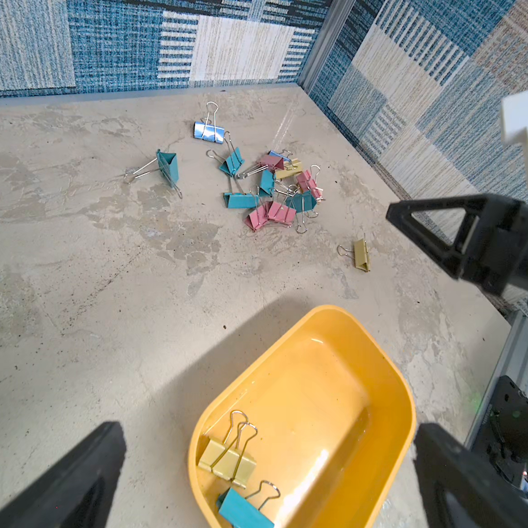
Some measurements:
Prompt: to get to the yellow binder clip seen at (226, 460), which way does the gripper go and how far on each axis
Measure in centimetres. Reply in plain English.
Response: To bring the fingertips to the yellow binder clip seen at (226, 460), the gripper must move 4.4 centimetres left, 20.2 centimetres down and 12.0 centimetres forward.

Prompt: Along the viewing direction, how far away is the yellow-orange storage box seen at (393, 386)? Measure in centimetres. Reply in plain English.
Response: Seen from the camera, the yellow-orange storage box seen at (393, 386) lies at a depth of 36.0 centimetres.

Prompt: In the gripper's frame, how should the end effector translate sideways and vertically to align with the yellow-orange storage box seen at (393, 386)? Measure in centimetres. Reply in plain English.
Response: In the gripper's frame, pointing the fingers straight at the yellow-orange storage box seen at (393, 386) calls for a shift of 14.4 centimetres right and 19.6 centimetres down.

